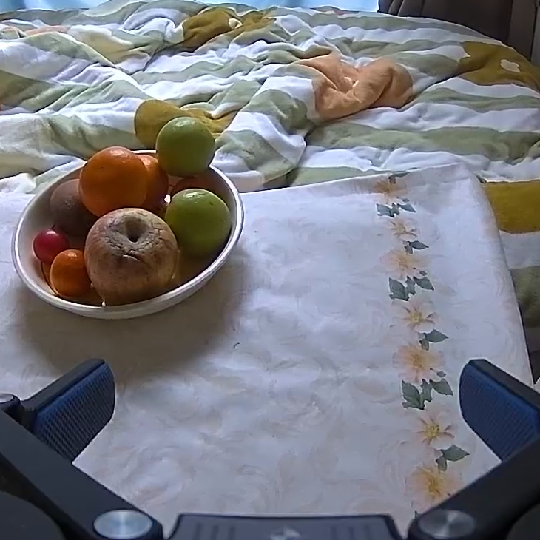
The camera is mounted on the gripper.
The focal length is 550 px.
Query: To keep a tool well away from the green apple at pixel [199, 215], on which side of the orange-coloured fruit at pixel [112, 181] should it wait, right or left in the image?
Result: Left.
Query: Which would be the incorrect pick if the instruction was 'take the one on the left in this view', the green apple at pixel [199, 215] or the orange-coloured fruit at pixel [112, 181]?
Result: The green apple.
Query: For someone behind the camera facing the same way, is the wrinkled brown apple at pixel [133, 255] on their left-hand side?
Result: Yes.
